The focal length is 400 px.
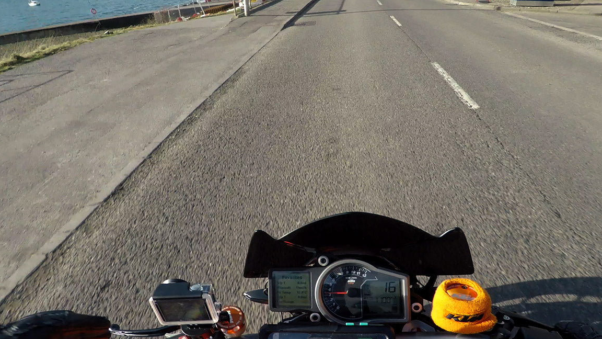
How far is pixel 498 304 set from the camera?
2.49 m

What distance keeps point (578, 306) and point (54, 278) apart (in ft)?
11.5

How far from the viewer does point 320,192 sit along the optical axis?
3.84 m

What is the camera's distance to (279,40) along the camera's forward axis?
12.6 meters

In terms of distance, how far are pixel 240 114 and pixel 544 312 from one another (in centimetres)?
472

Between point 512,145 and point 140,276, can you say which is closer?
point 140,276

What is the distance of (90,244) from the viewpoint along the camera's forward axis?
3351mm

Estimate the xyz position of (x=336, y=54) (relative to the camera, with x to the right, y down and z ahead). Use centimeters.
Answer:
(90, -293, 1010)

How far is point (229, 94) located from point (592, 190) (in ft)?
18.0

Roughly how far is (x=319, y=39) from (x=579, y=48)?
6.93m

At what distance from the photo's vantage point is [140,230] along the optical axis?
3447mm

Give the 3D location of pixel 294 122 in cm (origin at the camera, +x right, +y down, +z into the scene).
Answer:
(-8, -68, 570)

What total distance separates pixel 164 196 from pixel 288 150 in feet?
4.97

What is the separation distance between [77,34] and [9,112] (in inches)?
733

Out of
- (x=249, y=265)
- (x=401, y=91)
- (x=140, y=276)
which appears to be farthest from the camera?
(x=401, y=91)

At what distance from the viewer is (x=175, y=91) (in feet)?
25.0

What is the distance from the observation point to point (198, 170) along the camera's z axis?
4.43 metres

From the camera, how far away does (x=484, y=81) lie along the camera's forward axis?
7166mm

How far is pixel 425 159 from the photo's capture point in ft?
14.4

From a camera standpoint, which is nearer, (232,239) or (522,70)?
(232,239)

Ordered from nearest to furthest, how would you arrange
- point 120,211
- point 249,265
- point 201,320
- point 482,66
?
point 201,320 → point 249,265 → point 120,211 → point 482,66

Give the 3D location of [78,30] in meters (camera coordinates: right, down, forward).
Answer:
(-15.18, -9.52, 27.33)

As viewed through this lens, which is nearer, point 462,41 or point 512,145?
point 512,145
